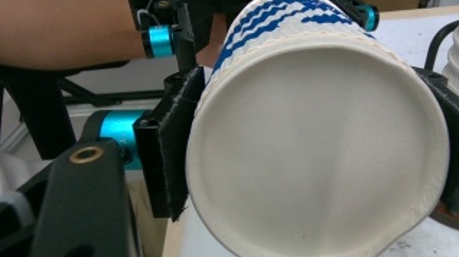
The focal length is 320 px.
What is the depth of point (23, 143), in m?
1.150
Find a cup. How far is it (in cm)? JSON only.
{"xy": [318, 172], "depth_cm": 8.0}
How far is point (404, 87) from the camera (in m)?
0.071
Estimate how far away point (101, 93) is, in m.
1.569
